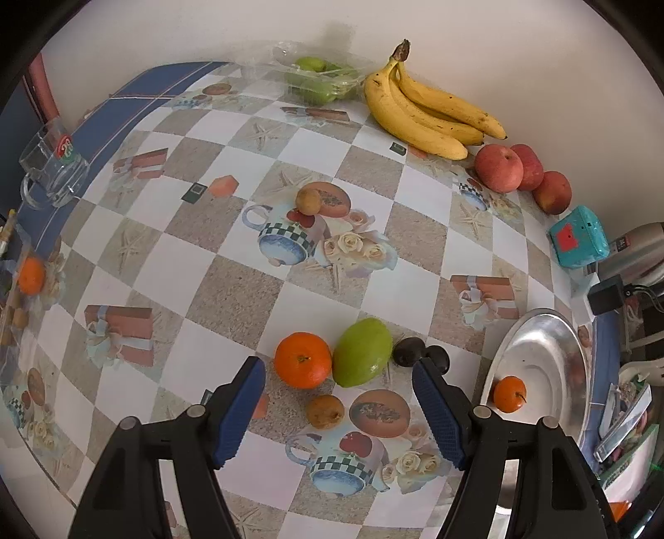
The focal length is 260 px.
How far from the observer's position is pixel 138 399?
151 millimetres

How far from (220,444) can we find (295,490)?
0.472ft

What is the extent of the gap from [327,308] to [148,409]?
17.9cm

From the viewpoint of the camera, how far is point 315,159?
0.249 m

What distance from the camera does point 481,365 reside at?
0.701 ft

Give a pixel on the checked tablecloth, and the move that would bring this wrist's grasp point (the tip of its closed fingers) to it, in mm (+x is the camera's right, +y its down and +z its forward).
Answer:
(233,290), offset (-84, -36, 65)

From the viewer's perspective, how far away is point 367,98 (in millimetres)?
264

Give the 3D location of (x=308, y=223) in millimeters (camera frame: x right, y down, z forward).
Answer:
(-26, -62, 225)

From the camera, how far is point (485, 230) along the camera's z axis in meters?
0.264

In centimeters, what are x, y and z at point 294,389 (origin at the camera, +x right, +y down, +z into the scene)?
(-3.2, 7.4, 18.2)

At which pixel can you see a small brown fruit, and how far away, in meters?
[325, 411], 0.160 meters

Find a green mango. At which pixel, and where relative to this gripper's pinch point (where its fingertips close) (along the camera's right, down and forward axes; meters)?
[362, 357], offset (0.018, 0.009, 0.036)

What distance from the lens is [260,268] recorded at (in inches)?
8.10

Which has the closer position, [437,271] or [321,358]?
[321,358]

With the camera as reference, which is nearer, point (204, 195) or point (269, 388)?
point (269, 388)

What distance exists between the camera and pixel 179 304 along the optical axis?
0.602 ft

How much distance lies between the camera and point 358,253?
0.225m

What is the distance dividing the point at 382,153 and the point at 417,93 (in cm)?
12.2

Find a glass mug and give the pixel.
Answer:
(52, 172)

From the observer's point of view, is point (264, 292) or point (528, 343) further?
point (528, 343)

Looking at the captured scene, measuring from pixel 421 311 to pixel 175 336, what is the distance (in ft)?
0.696
